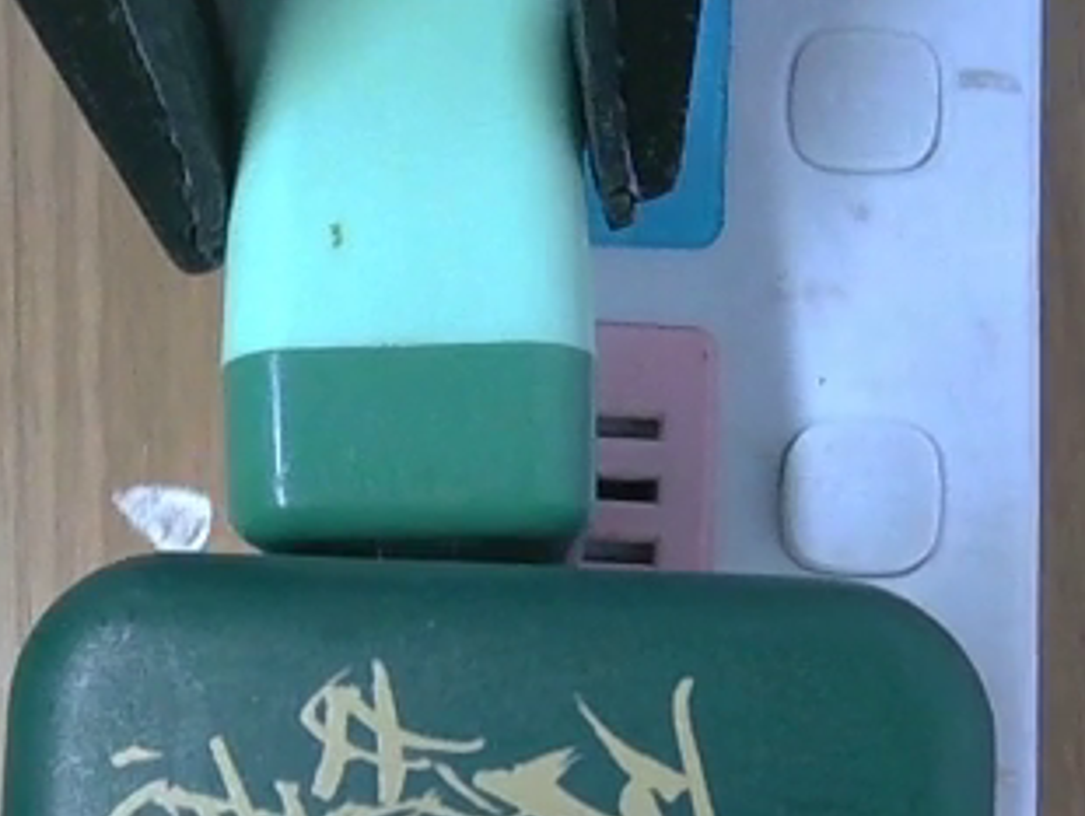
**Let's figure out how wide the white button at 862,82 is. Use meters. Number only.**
0.015

